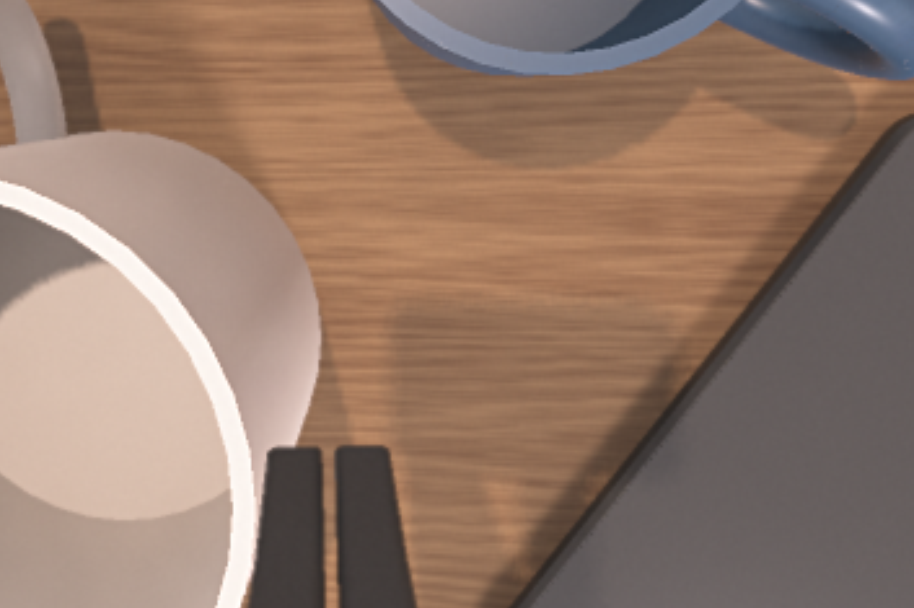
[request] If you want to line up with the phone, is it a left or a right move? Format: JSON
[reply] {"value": "right"}
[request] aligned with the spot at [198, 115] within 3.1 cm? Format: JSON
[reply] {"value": false}
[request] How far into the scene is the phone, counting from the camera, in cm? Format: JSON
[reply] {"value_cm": 24.4}
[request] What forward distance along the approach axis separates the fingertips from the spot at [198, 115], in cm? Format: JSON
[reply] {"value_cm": 14.4}
